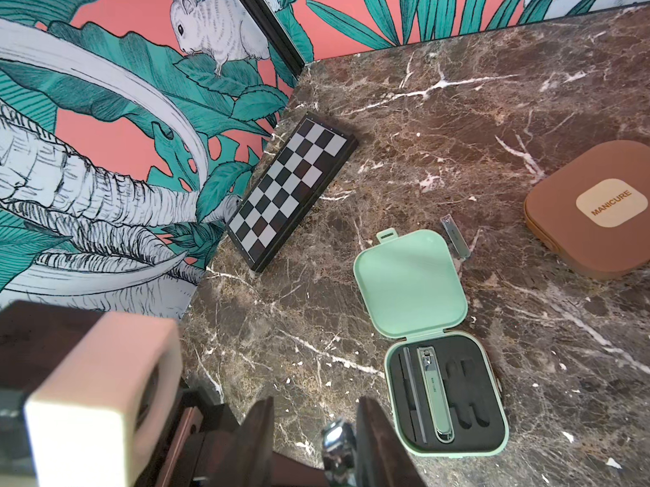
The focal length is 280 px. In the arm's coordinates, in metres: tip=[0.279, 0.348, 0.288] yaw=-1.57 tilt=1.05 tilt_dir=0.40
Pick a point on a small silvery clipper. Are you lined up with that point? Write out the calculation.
Small silvery clipper: at (455, 236)
Where the gripper would land if lowered straight down: (460, 403)
Gap right in the image ≈ 0.030 m
Gap up in the image ≈ 0.173 m
Image right, in the arm's axes = (cos(yaw), sin(yaw)) = (cos(-1.57), sin(-1.57)) = (0.001, -1.000)
Image up, in the arm's axes = (-sin(yaw), cos(yaw)) = (1.000, 0.001)
Move = gap right × image right + gap up × image up = 0.030 × (0.001, -1.000) + 0.173 × (1.000, 0.001) = (0.173, -0.030) m
New position = tip + move = (0.279, 0.348) + (0.173, -0.030) = (0.452, 0.318) m
Distance to move = √(0.173² + (-0.030)²) = 0.176 m
Lined up (within 0.02 m)? 0.176 ≥ 0.02, so no
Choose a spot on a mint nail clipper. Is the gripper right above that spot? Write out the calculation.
Mint nail clipper: at (436, 390)
Where the gripper would land if lowered straight down: (460, 403)
Gap right in the image ≈ -0.019 m
Gap up in the image ≈ 0.011 m
Image right, in the arm's axes = (cos(yaw), sin(yaw)) = (cos(-1.57), sin(-1.57)) = (0.001, -1.000)
Image up, in the arm's axes = (-sin(yaw), cos(yaw)) = (1.000, 0.001)
Move = gap right × image right + gap up × image up = -0.019 × (0.001, -1.000) + 0.011 × (1.000, 0.001) = (0.011, 0.019) m
New position = tip + move = (0.279, 0.348) + (0.011, 0.019) = (0.290, 0.367) m
Distance to move = √(0.011² + 0.019²) = 0.022 m
Lined up (within 0.02 m)? 0.022 ≥ 0.02, so no
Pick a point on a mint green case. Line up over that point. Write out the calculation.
Mint green case: at (410, 282)
Where the gripper would land if lowered straight down: (460, 403)
Gap right in the image ≈ -0.021 m
Gap up in the image ≈ 0.114 m
Image right, in the arm's axes = (cos(yaw), sin(yaw)) = (cos(-1.57), sin(-1.57)) = (0.001, -1.000)
Image up, in the arm's axes = (-sin(yaw), cos(yaw)) = (1.000, 0.001)
Move = gap right × image right + gap up × image up = -0.021 × (0.001, -1.000) + 0.114 × (1.000, 0.001) = (0.114, 0.021) m
New position = tip + move = (0.279, 0.348) + (0.114, 0.021) = (0.393, 0.369) m
Distance to move = √(0.114² + 0.021²) = 0.116 m
Lined up already (within 0.02 m)? 0.116 ≥ 0.02, so no
